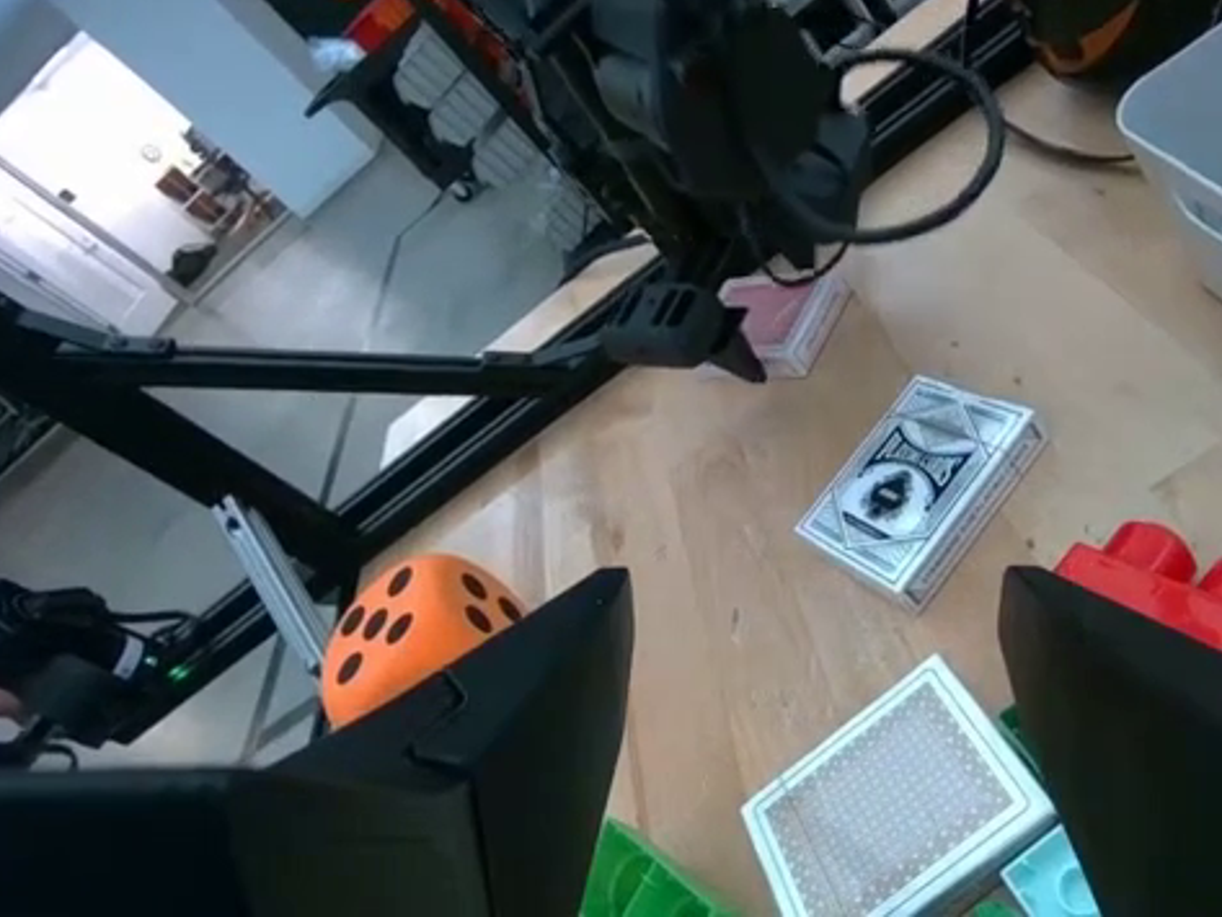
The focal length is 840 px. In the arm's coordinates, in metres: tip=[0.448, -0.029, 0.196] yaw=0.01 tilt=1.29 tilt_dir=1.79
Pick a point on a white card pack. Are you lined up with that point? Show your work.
White card pack: pixel (895, 520)
Where the gripper would land, going straight down: below the picture
Gap right in the picture: about -0.045 m
Gap up in the picture: about 0.164 m
Picture right, in the arm's axes = (cos(yaw), sin(yaw)) = (cos(0.01), sin(0.01)) = (1.000, 0.010)
Picture up, in the arm's axes = (-sin(yaw), cos(yaw)) = (-0.010, 1.000)
Move = gap right * picture right + gap up * picture up = -0.045 * (1.000, 0.010) + 0.164 * (-0.010, 1.000) = (-0.047, 0.164) m
Goal = tip + move = (0.448, -0.029) + (-0.047, 0.164) = (0.401, 0.135) m
Distance to move = sqrt((-0.047)^2 + 0.164^2) = 0.171 m
Lined up (within 0.02 m)? 0.171 >= 0.02, so no
